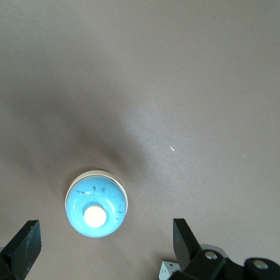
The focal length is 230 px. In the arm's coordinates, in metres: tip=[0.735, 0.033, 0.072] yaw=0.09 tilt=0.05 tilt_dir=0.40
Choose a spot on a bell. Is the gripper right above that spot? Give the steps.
Bell: at (96, 204)
Going straight down, the gripper lands at: (107, 203)
Error right in the image ≈ -0.009 m
Error up in the image ≈ -0.001 m
Image right, in the arm's axes = (cos(yaw), sin(yaw)) = (cos(0.09), sin(0.09)) = (0.996, 0.090)
Image up, in the arm's axes = (-sin(yaw), cos(yaw)) = (-0.090, 0.996)
Move = error right * image right + error up * image up = -0.009 * (0.996, 0.090) + (-0.001) * (-0.090, 0.996) = (-0.009, -0.002) m
Target = tip + move = (0.735, 0.033) + (-0.009, -0.002) = (0.726, 0.031) m
Distance to move = sqrt((-0.009)^2 + (-0.002)^2) = 0.009 m
Lined up (within 0.02 m)? 0.009 < 0.02, so yes
